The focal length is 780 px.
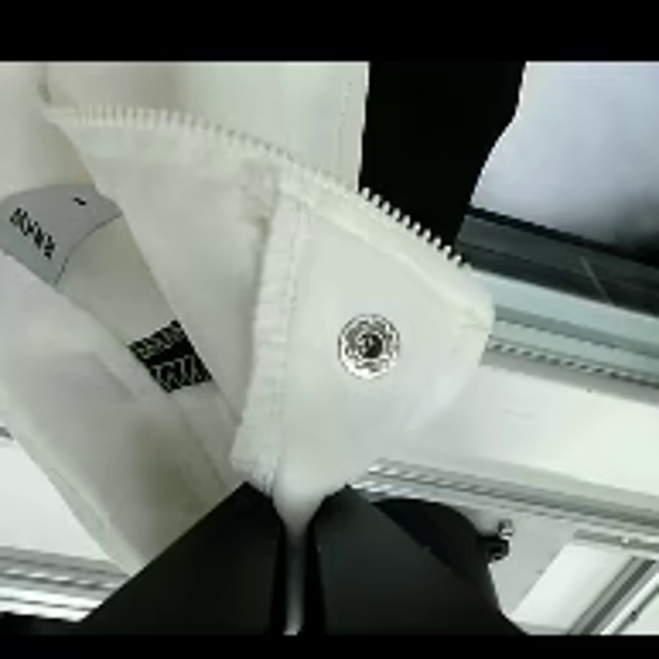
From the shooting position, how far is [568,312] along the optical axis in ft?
1.435

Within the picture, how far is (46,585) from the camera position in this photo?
1.657 feet

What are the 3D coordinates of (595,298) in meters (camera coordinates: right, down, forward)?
(0.144, -0.016, 0.436)

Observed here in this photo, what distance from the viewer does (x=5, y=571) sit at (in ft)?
1.627

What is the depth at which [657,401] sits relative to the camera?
0.460 m

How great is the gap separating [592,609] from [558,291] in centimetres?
28.0

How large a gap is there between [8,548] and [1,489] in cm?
5.9

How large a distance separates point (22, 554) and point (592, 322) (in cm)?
38.1

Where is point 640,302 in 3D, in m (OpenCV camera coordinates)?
(0.172, -0.015, 0.448)

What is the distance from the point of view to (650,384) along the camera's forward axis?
0.467 meters

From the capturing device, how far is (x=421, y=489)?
0.474 metres

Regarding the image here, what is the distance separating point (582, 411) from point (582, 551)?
13.1cm

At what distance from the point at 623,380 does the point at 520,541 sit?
0.430 ft

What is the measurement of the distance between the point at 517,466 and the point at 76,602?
1.003 feet

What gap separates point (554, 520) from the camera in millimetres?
496

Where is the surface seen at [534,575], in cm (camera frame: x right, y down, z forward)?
(14.3, 17.2, 54.3)

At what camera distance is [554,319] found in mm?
439

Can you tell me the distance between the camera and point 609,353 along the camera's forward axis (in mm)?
454
